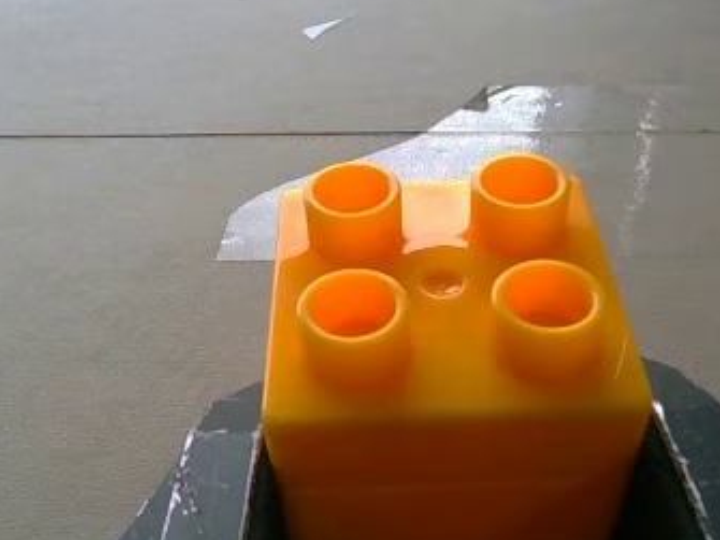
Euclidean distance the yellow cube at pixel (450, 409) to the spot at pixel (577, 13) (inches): 7
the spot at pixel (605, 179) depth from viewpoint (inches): 6
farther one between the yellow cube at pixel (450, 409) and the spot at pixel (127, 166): spot at pixel (127, 166)
